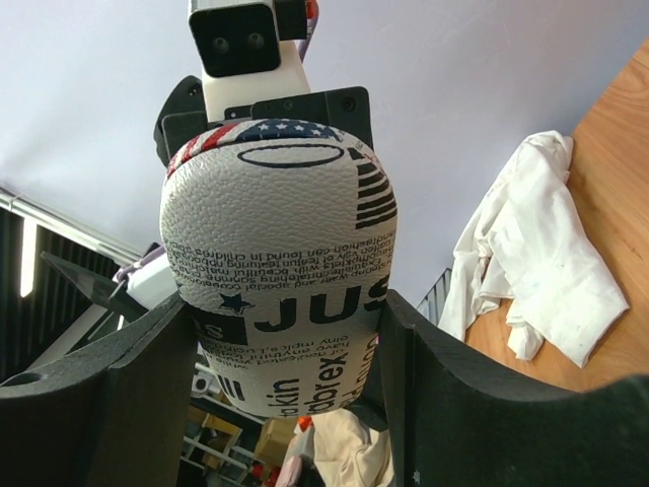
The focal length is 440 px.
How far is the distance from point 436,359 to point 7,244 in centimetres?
369.8

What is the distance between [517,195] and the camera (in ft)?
1.82

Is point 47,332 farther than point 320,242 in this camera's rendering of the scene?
Yes

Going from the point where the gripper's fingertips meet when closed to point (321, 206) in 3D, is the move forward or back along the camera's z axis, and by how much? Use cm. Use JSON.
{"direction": "back", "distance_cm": 4.1}

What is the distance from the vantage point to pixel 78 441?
67 mm

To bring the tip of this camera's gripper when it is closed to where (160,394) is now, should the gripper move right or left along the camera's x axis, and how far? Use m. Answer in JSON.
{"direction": "left", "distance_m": 0.028}

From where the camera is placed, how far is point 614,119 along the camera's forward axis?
1.722 feet

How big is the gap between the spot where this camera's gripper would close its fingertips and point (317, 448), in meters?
0.81

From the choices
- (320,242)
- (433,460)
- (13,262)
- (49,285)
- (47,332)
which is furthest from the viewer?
(47,332)

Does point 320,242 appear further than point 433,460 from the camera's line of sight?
Yes

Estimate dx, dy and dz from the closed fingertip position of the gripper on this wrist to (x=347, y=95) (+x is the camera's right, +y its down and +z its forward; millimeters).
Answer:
(23, -92, 67)

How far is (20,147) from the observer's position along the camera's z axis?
0.85 meters

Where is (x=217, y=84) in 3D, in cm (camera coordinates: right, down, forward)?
(-5.8, -8.6, 23.4)

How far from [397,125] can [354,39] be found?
14.5cm

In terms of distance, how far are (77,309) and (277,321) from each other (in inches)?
192.05

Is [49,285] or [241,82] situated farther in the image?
[49,285]

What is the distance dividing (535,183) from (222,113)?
0.42 m

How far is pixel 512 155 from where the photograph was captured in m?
0.68

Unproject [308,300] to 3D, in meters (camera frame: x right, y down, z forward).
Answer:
(-0.004, 0.016, 0.121)

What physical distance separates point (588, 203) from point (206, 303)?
0.50 metres

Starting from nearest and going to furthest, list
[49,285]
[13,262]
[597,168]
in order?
[597,168] < [13,262] < [49,285]

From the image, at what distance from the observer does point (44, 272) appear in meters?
3.54

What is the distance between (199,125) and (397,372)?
15.8cm

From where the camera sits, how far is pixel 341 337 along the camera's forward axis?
5.29 inches

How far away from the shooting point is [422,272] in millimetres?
833

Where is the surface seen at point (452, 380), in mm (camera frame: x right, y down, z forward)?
(22, 24, 77)

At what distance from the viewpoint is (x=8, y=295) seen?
323.9 cm
